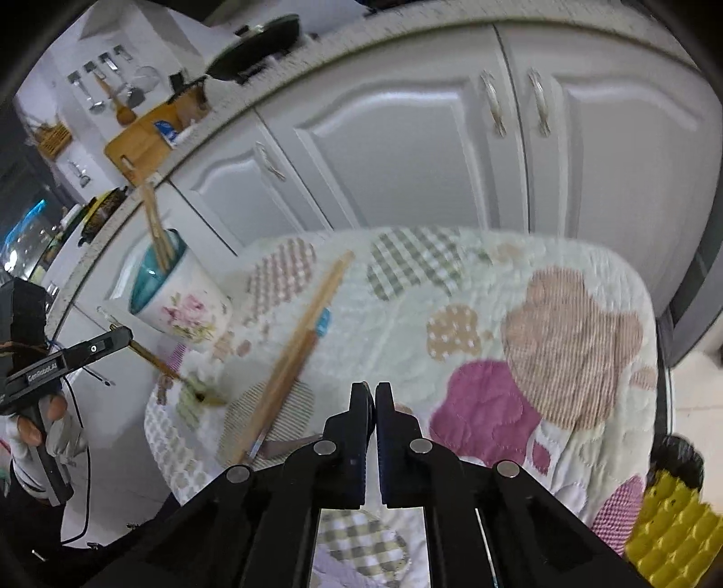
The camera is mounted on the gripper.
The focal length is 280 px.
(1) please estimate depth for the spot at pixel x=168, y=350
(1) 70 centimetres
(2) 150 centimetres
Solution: 1
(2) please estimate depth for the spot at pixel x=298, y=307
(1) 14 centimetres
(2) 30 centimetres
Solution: 2
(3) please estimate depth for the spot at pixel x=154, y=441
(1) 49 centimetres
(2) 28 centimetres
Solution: 2
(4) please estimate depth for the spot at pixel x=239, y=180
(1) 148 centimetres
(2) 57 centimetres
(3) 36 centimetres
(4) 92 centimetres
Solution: 2
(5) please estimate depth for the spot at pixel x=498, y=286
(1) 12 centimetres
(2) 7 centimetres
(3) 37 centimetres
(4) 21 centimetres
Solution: 4
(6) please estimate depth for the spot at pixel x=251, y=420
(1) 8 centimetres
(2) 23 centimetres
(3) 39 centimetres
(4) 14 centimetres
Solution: 2
